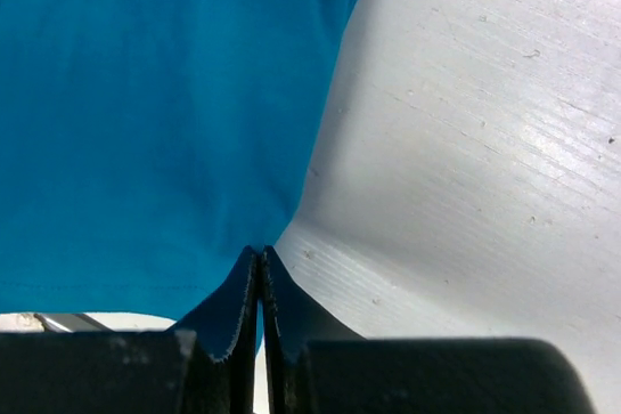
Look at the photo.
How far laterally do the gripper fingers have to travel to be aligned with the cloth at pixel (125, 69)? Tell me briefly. 42 millimeters left, roughly.
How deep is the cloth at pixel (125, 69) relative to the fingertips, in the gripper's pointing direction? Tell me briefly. 38 millimeters forward.
